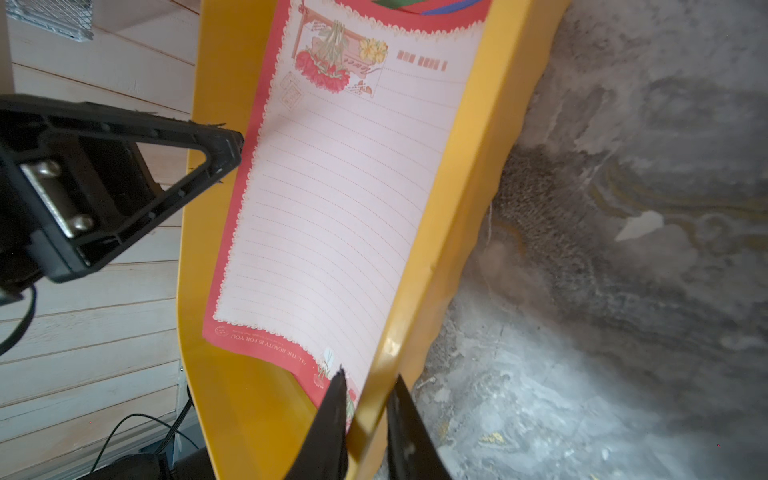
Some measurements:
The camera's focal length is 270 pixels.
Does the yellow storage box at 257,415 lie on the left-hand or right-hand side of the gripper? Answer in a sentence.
Horizontally, the yellow storage box at 257,415 is offset from the gripper to the left.
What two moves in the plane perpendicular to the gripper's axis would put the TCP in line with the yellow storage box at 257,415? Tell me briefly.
Shift 90 mm left and 127 mm down.
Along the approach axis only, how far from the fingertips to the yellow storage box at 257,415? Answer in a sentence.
Counting only the direction the gripper points, the yellow storage box at 257,415 is ahead of the jaw tips by 69 mm.
